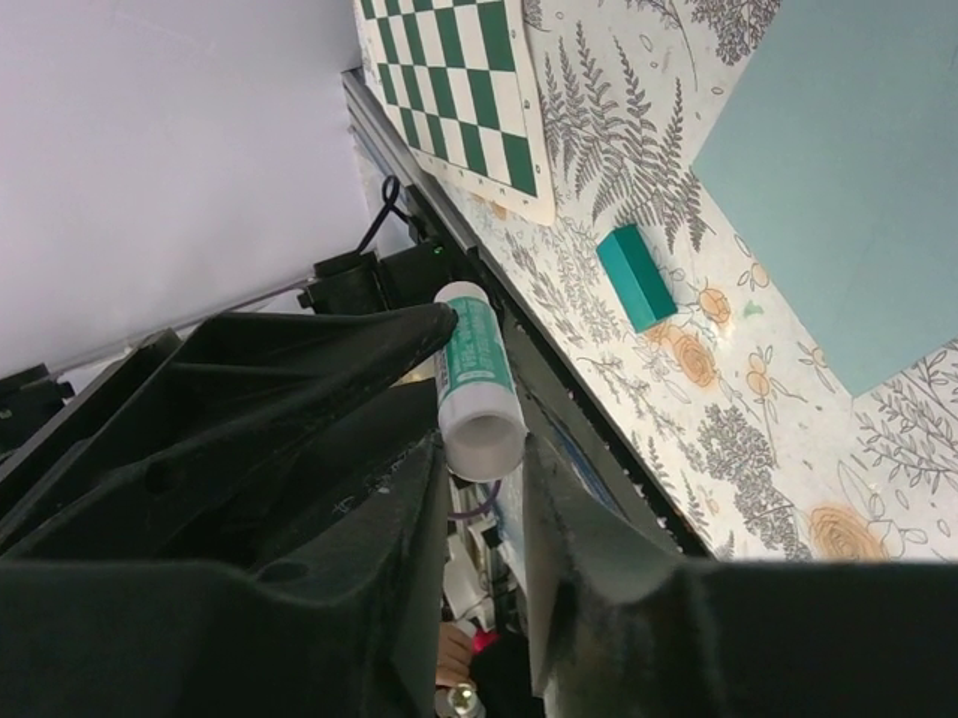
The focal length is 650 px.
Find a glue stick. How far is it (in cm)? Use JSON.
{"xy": [481, 418], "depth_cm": 14.1}
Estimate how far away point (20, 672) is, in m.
0.03
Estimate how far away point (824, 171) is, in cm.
20.6
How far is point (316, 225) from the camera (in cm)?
89.9
